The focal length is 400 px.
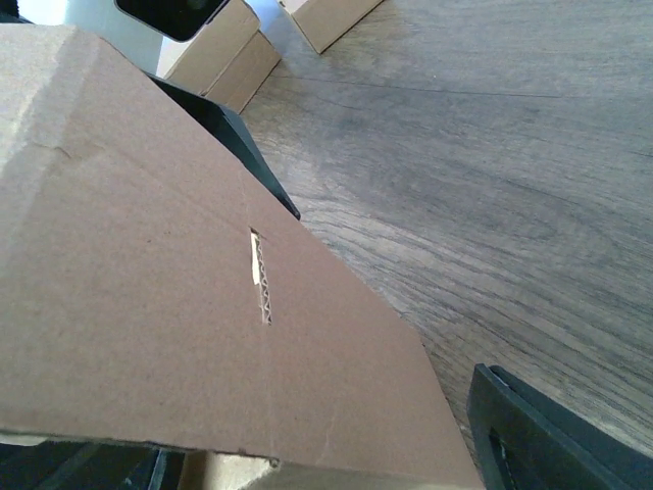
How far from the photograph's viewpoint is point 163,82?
0.590 feet

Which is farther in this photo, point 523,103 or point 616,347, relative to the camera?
point 523,103

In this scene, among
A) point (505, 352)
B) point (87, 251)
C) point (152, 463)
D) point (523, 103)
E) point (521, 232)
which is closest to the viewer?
point (87, 251)

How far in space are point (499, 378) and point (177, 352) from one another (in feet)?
0.220

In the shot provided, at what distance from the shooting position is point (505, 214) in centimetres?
26.9

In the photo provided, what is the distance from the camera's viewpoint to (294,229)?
0.476 ft

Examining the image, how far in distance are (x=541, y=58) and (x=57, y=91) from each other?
1.159 feet

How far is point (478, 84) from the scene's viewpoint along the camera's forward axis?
1.118 feet

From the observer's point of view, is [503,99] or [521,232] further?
[503,99]

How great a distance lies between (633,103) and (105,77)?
308mm

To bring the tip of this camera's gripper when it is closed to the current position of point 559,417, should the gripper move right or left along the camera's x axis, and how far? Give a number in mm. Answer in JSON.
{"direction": "right", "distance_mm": 39}

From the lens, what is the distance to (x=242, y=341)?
0.274ft

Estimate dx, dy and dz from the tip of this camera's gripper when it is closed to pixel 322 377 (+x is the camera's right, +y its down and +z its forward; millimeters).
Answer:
(-2, 1, 12)

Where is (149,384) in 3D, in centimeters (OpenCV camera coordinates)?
(-2.6, 2.1, 6.0)

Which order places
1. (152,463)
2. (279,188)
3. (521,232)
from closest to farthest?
(152,463)
(279,188)
(521,232)

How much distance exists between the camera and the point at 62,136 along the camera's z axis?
0.066 meters

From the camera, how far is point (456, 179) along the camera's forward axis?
0.306 m

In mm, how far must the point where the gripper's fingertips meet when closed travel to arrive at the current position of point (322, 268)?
62

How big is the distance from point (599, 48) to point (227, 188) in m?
0.320

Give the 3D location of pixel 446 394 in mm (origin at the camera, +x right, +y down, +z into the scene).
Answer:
(72, 89, 236)

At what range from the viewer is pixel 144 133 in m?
0.087

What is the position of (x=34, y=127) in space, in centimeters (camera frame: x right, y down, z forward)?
(-4.6, -1.9, 6.3)

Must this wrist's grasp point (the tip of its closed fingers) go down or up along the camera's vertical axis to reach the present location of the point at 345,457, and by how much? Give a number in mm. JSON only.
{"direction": "down", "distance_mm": 18}

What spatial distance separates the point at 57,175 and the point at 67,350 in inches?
1.10

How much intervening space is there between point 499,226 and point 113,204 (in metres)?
0.252

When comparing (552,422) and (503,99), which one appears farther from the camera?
(503,99)

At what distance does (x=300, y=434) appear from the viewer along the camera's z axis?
0.086m
